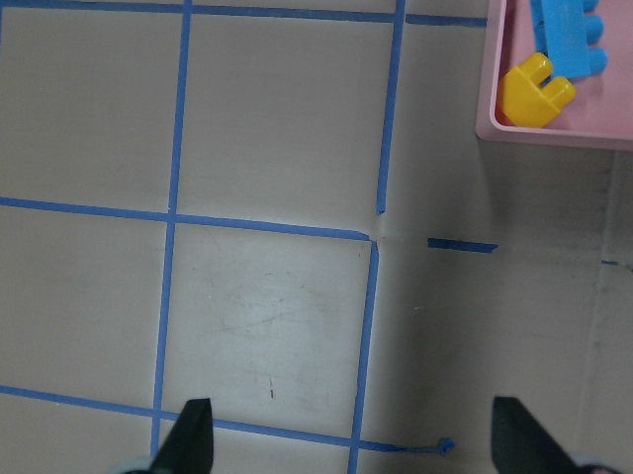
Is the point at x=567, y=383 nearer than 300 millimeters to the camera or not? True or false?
False.
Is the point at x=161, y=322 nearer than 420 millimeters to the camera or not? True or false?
False.
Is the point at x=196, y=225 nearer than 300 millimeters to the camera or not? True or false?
False.
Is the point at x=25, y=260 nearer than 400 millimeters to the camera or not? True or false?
False.
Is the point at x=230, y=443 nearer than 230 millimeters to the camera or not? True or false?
False.
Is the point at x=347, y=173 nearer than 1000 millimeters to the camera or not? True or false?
True.
